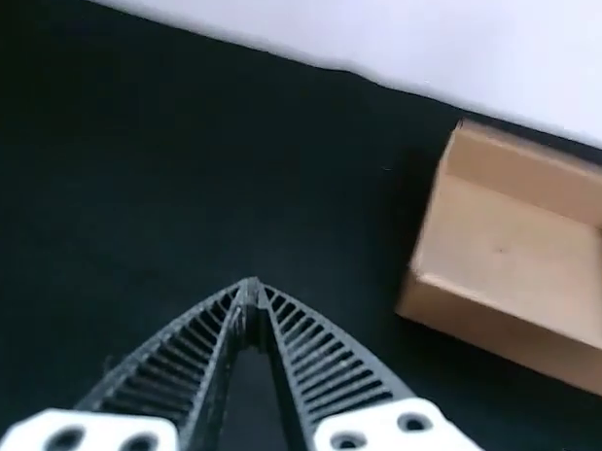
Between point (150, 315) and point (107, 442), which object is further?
point (150, 315)

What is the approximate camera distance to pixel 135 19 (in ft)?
1.67

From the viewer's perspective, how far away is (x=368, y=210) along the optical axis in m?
0.33

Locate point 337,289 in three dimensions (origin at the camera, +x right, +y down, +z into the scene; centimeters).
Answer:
(2.3, 4.0, 27.4)

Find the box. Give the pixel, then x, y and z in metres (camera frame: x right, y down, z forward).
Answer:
(513, 253), at (0.152, 0.020, 0.316)

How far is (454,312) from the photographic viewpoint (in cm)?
24.5

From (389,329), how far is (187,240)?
0.14 meters

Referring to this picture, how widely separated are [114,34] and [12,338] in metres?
0.37

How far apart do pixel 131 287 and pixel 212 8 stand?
35.3 cm

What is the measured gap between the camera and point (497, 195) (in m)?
0.37

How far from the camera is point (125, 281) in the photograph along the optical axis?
0.26 metres

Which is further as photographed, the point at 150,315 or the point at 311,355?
the point at 150,315

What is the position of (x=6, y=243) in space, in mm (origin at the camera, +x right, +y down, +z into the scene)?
(-181, 11, 270)

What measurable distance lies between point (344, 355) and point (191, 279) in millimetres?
188

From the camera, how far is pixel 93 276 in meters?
0.26

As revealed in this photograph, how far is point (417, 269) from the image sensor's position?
9.65 inches

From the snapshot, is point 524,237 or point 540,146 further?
point 540,146

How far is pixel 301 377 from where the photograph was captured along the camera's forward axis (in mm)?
90
